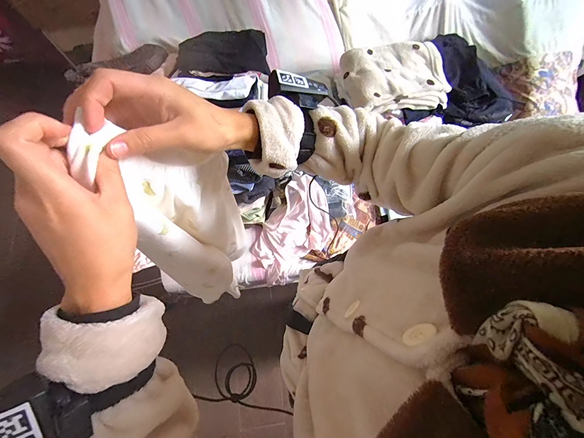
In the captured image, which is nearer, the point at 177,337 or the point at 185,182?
the point at 185,182

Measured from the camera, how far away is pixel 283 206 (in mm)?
956

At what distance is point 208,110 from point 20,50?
173.4 cm

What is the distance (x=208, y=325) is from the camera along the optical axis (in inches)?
42.35

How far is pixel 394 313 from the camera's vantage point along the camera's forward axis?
0.671 ft

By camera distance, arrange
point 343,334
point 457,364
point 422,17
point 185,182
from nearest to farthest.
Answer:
1. point 457,364
2. point 343,334
3. point 185,182
4. point 422,17

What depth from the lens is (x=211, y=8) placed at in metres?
0.876

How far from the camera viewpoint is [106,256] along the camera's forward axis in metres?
0.193

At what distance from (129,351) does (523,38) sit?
2.233 m

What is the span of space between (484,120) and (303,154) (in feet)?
3.786

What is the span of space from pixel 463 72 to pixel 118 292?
4.686 feet

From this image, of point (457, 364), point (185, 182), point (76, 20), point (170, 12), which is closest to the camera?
point (457, 364)

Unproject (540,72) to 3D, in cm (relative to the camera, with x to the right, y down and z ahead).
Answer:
(117.0, -69.0, 123.7)

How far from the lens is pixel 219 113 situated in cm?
25.0

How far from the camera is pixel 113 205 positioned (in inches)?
7.96

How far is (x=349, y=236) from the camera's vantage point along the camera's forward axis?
3.389ft

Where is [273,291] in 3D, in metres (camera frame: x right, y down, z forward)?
(-0.095, 0.363, 1.318)

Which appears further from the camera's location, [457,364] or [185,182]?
[185,182]

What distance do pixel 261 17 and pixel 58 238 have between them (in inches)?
38.12

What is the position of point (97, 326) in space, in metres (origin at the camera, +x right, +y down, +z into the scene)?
(-0.133, 0.074, 0.181)

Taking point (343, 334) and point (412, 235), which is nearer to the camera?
point (343, 334)

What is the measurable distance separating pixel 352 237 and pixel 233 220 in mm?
662

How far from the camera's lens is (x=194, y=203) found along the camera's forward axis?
1.108ft
